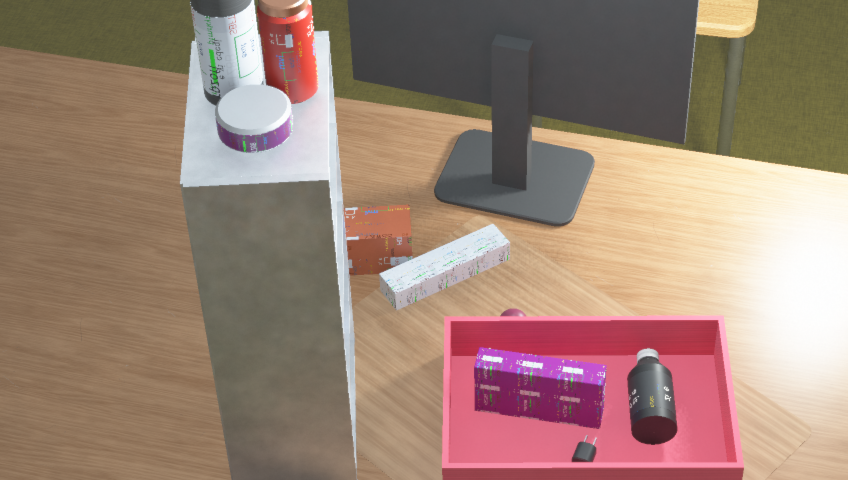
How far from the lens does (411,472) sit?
232.0 centimetres

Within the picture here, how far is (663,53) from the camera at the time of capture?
2450 millimetres

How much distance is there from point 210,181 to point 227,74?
132 mm

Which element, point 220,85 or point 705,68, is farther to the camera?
point 705,68

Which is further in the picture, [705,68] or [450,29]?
[705,68]

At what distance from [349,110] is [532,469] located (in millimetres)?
833

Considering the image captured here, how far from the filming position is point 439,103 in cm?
385.0

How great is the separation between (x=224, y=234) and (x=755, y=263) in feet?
3.051

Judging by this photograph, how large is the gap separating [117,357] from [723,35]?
1.389m

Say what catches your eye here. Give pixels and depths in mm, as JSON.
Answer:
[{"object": "box", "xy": [377, 238], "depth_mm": 2528}, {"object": "plug", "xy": [584, 452], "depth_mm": 2300}]

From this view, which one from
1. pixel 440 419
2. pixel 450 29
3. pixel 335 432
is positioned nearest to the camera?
pixel 335 432

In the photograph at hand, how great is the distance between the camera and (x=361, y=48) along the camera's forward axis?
2630 mm

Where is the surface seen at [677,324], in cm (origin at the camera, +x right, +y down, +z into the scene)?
(34.6, 11.5, 240.3)

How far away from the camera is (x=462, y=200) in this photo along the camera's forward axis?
8.766 feet

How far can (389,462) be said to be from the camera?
2.333 metres

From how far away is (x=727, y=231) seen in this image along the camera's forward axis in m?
2.622

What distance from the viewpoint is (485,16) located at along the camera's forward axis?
8.234ft

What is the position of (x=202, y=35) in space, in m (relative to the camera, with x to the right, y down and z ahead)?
(-0.244, -0.226, 1.944)
